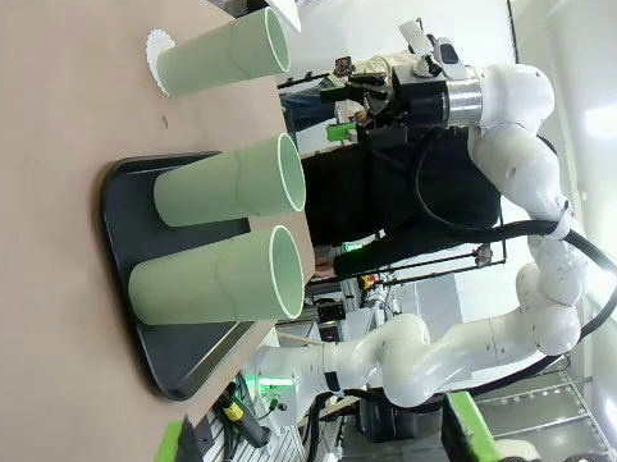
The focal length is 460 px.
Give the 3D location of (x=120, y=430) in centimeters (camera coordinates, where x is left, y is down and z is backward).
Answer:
(17.1, 17.9, -37.0)

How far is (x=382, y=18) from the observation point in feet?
9.38

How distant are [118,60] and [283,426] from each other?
0.79 m

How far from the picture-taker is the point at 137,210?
466 millimetres

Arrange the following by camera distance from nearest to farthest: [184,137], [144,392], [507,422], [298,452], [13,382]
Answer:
1. [13,382]
2. [144,392]
3. [184,137]
4. [298,452]
5. [507,422]

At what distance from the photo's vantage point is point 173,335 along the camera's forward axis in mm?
492

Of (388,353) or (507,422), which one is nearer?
(388,353)

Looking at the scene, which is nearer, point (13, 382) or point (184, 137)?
point (13, 382)

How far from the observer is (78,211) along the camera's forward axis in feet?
1.24

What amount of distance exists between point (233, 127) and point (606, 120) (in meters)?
3.11

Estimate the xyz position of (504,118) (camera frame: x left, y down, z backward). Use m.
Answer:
(-0.293, -0.170, -0.641)

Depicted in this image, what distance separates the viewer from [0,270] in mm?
280

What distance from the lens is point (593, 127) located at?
3.01 metres

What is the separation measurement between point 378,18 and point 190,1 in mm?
2510

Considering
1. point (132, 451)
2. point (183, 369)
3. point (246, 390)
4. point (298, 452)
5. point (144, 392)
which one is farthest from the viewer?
point (298, 452)

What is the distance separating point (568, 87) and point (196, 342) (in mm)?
3753

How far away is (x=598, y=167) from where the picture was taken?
120.12 inches

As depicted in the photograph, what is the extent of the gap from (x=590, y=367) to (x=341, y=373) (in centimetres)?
358.4

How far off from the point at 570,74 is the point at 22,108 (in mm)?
3868

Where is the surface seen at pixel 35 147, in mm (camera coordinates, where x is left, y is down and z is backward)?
(223, -69, -330)

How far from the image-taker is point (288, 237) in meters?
0.44

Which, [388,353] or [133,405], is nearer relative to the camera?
[133,405]

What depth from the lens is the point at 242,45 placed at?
1.714 ft
